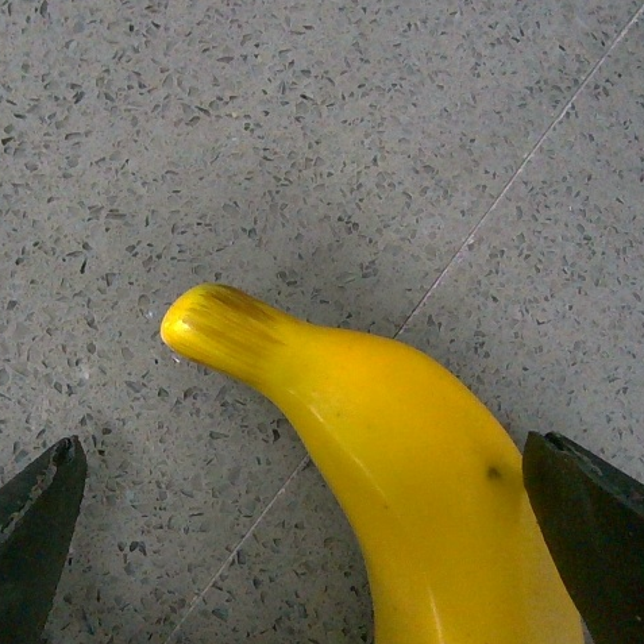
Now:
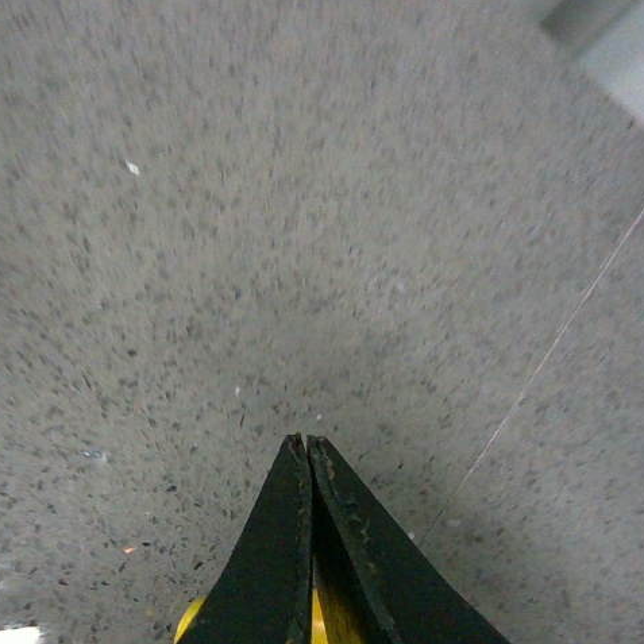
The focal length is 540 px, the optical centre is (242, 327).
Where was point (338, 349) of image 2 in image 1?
[224, 172]
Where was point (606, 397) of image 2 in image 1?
[579, 241]
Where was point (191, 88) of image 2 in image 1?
out of view
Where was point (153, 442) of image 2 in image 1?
out of view
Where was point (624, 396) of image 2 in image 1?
[601, 240]
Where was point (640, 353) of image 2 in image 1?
[625, 187]
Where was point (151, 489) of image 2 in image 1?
out of view
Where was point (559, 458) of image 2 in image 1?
[516, 315]
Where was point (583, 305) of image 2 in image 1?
[557, 126]
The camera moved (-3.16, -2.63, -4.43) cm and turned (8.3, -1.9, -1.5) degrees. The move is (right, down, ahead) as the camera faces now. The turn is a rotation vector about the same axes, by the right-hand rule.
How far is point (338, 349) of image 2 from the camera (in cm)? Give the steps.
Match in image 1: (224, 172)
Lens distortion: small
Corrected for the turn = (224, 172) rotated by (-8.3, 1.9, 1.5) degrees = (245, 254)
Disparity in y = 254 - 349 = -95 px
Pixels from centre = 254 - 327 = -73 px
Depth = (focal length × move down - pixels from centre × move ahead) / disparity = (540 × (-2.63) - (-73) × (-4.43)) / (-95) = (-1420.2 - 323.39) / (-95) = -1743.59 / (-95) = 18.4 cm
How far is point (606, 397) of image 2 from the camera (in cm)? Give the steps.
Match in image 1: (579, 241)
Lens distortion: small
Corrected for the turn = (579, 241) rotated by (-8.3, 1.9, 1.5) degrees = (602, 328)
Disparity in y = 328 - 397 = -69 px
Pixels from centre = 328 - 327 = 1 px
Depth = (focal length × move down - pixels from centre × move ahead) / disparity = (540 × (-2.63) - 1 × (-4.43)) / (-69) = (-1420.2 - (-4.43)) / (-69) = -1415.77 / (-69) = 20.5 cm
